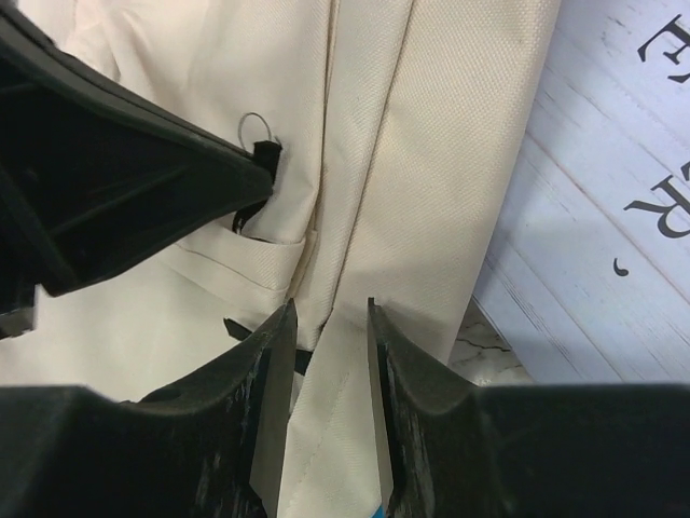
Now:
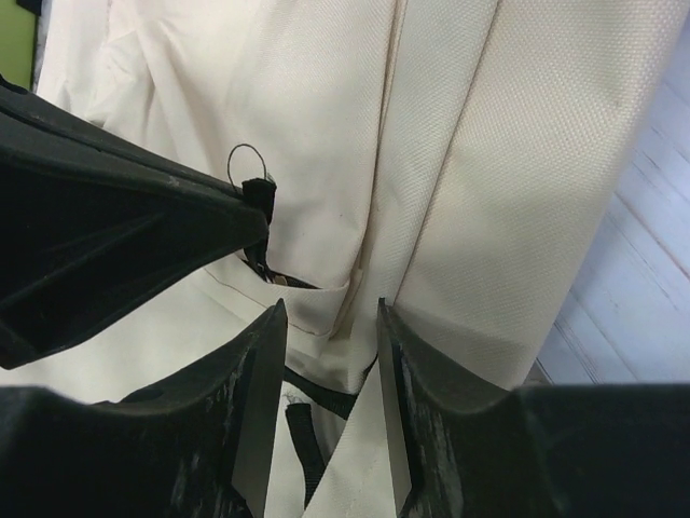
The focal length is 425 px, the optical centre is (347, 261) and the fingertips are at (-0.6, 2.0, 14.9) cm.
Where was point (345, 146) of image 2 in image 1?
[296, 109]
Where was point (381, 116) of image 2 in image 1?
[326, 77]
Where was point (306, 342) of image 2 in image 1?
[263, 297]
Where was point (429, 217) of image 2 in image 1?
[372, 170]
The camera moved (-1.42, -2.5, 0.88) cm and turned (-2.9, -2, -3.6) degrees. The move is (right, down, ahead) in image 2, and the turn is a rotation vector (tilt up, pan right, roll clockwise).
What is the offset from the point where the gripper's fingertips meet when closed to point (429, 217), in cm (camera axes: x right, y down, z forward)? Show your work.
Same point in image 1: (372, 170)
Lens distortion: small
Without the rotation = (372, 170) rotated by (2.9, 2, 3.6) degrees = (394, 149)
Shift in y = 149 − 217 = -68 px
Pixels from centre = 149 − 261 = -112 px
Depth = (focal length × move down − pixels from centre × move ahead) ÷ shift = (425 × (-2.5) − (-112) × 0.88) ÷ (-68) = (-1062.5 − (-98.56)) ÷ (-68) = -963.94 ÷ (-68) = 14.2 cm
Right of the camera = (x − centre x) × depth ÷ focal length = (429 − 347) × 14.2 ÷ 425 = 2.7 cm
Down from the camera = (y − centre y) × depth ÷ focal length = (217 − 261) × 14.2 ÷ 425 = -1.5 cm
From the fingertips = (right, down, depth) − fingertips = (2.7, -1.5, 14.2) − (-0.6, 2.0, 14.9) = (3.3, -3.5, -0.7) cm
Would the fingertips close on that exact spot? no
